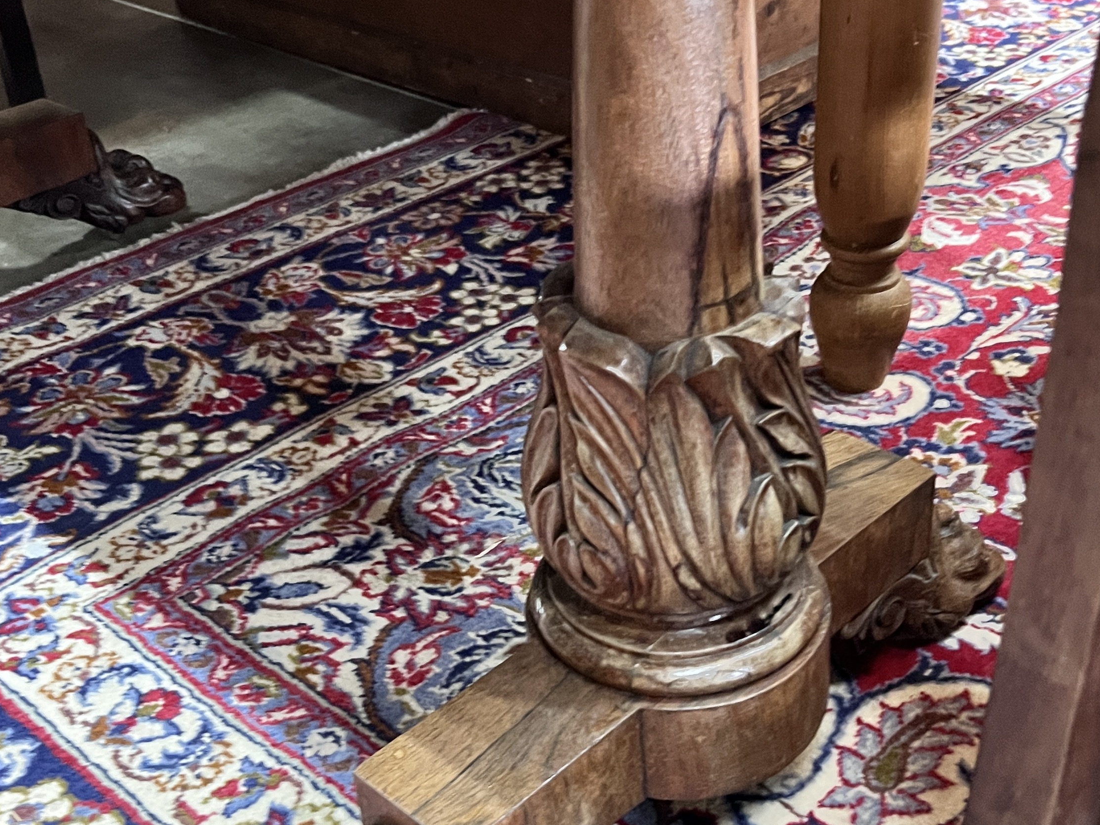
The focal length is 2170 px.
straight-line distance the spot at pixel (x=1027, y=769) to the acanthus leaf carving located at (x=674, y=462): 24 centimetres.
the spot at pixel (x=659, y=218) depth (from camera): 93 centimetres.
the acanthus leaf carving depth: 96 centimetres.
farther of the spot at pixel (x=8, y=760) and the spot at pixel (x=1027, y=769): The spot at pixel (x=8, y=760).
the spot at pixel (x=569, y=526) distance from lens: 100 centimetres.
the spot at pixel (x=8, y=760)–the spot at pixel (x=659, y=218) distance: 51 centimetres.
